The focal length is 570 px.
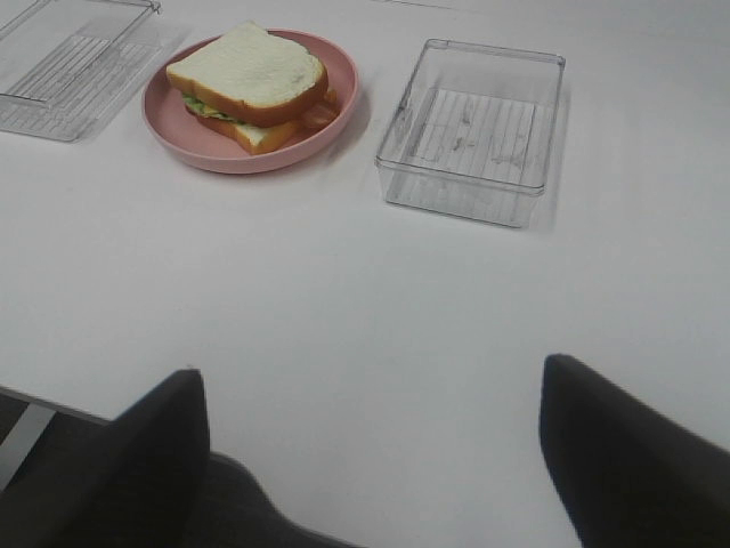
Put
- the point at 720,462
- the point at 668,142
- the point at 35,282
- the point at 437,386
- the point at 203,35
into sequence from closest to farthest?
the point at 720,462 → the point at 437,386 → the point at 35,282 → the point at 668,142 → the point at 203,35

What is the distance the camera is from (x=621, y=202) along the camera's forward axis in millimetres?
475

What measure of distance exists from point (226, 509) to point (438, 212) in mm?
270

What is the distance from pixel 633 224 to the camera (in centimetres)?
46.0

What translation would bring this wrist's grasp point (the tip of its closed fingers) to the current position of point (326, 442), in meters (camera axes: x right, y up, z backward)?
(-0.023, -0.085, -0.230)

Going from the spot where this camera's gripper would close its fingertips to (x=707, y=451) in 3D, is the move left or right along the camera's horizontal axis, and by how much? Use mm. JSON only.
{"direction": "right", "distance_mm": 48}

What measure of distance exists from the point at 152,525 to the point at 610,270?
404mm

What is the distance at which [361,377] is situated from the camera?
378 millimetres

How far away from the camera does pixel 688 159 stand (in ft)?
1.664

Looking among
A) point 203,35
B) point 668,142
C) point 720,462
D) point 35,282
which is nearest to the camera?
point 720,462

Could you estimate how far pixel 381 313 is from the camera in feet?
1.346

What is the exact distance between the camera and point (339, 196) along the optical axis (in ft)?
1.598

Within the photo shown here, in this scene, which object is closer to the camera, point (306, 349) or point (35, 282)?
point (306, 349)

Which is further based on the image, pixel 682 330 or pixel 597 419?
pixel 682 330

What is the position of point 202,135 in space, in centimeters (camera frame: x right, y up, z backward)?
(-15.1, 11.0, -53.5)

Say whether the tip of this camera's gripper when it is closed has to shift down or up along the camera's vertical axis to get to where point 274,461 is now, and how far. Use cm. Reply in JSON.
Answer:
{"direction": "down", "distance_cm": 9.4}

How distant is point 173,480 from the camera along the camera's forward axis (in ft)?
0.331

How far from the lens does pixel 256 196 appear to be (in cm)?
48.9

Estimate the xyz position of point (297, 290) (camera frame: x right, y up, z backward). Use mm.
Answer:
(-50, -28, -424)

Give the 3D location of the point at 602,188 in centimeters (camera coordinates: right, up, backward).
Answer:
(20.2, 5.4, -48.6)

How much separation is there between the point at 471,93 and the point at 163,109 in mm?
301

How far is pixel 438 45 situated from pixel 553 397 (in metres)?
0.501

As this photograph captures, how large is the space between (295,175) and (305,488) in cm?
26.9

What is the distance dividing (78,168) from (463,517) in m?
0.430

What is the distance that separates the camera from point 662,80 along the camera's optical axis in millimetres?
581

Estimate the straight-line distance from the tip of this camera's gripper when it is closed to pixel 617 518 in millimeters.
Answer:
51
